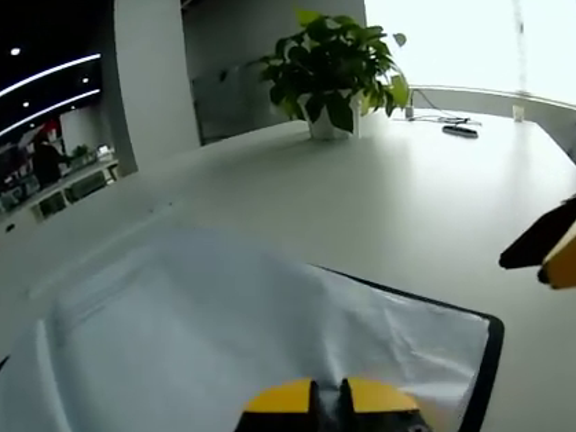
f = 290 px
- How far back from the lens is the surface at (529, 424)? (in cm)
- About 6.7 cm
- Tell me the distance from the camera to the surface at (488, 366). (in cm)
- About 10.3 cm
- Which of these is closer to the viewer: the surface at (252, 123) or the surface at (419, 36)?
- The surface at (419, 36)
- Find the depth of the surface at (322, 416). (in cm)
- About 9.6 cm
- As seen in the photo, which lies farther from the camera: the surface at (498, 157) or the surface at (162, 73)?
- The surface at (162, 73)
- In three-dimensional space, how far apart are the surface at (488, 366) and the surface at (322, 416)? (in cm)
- About 8.7 cm
